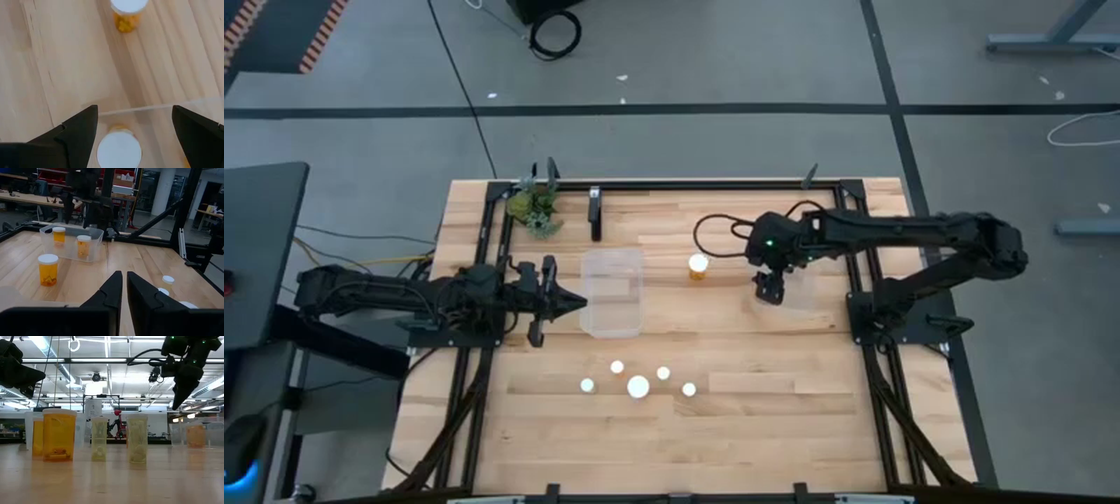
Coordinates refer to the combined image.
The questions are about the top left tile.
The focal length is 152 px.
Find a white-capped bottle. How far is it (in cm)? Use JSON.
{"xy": [119, 150], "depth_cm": 15.2}
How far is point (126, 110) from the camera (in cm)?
23.0
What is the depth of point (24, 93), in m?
0.222
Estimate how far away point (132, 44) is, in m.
0.238
